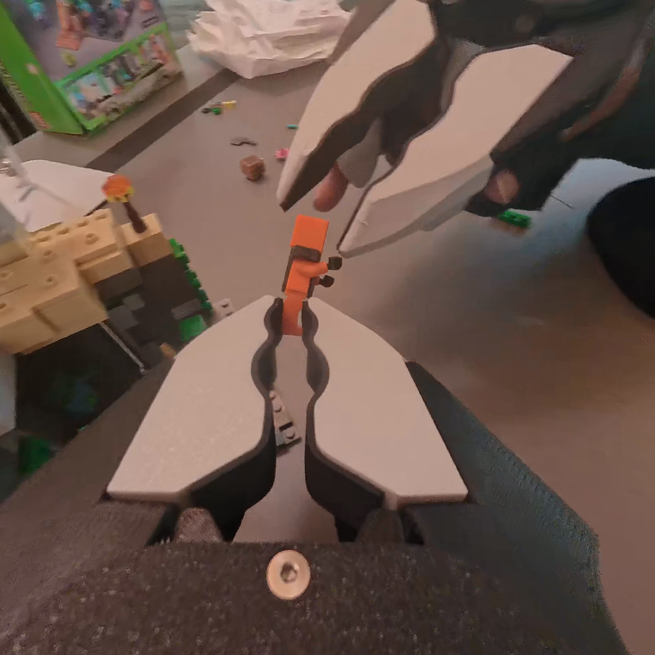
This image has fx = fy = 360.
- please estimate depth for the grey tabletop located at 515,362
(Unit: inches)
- 7.9 in
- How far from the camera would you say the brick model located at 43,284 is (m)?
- 0.115 m
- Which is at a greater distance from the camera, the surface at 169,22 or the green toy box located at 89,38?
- the surface at 169,22
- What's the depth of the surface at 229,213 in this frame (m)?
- 0.299 m
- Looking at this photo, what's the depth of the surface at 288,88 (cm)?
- 43.8 cm
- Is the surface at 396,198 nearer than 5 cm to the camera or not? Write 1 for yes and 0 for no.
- 0
